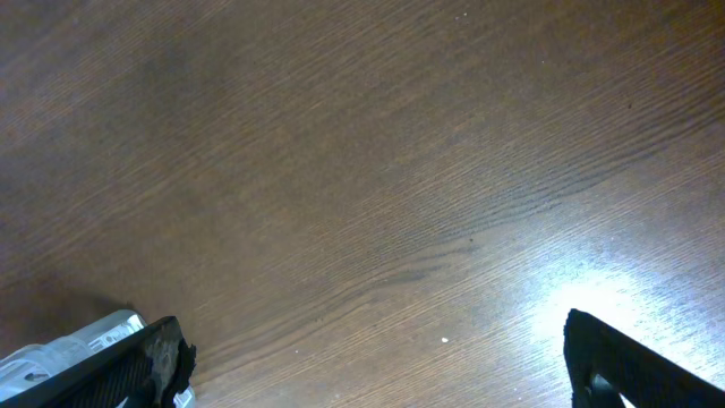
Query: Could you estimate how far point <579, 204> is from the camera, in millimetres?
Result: About 298mm from the camera.
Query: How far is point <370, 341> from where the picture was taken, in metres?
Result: It's 0.323m away.
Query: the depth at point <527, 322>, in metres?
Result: That's 0.312m.
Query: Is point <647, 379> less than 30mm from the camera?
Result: No.
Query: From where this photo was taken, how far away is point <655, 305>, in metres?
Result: About 0.303m.
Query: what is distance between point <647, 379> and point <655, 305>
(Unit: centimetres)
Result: Around 31.2cm, point to point.
